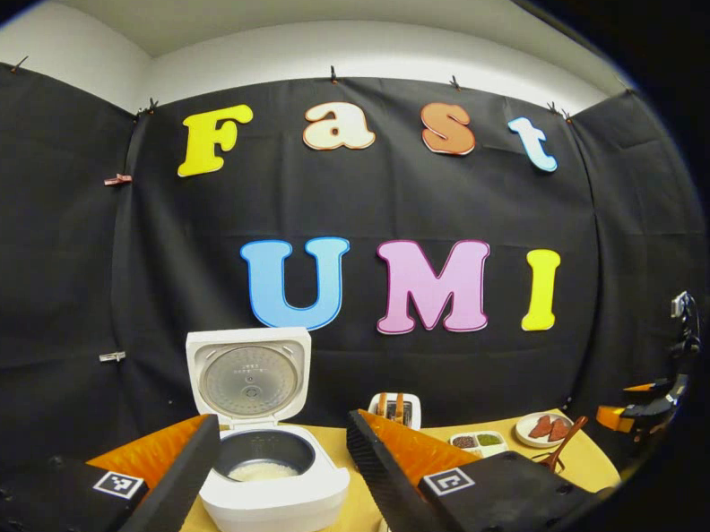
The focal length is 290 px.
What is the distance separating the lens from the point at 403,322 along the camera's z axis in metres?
0.82

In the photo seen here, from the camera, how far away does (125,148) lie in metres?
0.80

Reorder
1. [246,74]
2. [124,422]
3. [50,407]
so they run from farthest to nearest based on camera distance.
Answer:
[246,74] → [124,422] → [50,407]

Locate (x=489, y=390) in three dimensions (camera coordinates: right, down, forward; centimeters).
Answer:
(48.4, 44.4, 80.6)

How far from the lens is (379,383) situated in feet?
2.63

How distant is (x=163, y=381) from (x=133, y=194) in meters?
0.82

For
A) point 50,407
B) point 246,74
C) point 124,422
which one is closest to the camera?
point 50,407

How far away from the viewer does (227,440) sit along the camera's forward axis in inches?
16.94

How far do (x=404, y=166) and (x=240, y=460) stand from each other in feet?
3.29

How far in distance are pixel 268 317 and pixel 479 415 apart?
2.658ft

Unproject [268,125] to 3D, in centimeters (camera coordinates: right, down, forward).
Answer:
(-26.3, -56.1, 85.8)

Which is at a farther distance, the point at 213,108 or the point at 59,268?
the point at 213,108

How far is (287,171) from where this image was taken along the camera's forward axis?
2.781 ft

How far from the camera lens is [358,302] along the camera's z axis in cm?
82.3

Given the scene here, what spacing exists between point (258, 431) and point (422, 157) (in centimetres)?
97.2

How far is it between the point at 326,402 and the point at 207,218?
76.7cm

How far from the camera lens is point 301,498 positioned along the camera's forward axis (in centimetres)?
25.8

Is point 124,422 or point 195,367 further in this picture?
point 124,422

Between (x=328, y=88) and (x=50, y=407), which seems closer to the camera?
(x=50, y=407)

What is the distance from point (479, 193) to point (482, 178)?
0.225 feet

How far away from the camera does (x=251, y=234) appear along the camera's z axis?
2.707 feet

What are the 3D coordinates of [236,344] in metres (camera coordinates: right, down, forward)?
(-0.207, 0.160, 0.461)

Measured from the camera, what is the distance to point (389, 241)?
84.2 cm
